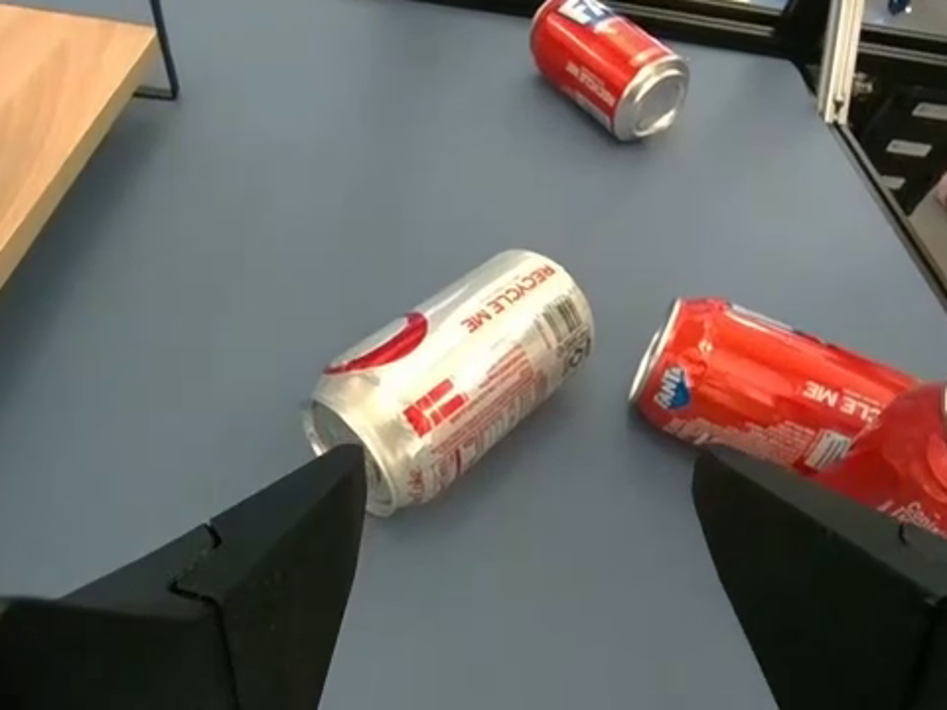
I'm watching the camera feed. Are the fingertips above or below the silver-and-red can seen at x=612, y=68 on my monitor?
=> below
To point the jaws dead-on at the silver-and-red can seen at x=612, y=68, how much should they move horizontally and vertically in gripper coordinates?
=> right 3.3 in / up 3.8 in
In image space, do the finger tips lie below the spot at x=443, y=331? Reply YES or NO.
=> YES
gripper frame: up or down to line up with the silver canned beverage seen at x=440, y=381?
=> down
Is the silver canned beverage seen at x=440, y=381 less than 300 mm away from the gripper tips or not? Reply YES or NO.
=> YES
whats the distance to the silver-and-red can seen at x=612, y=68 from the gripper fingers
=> 15.7 in
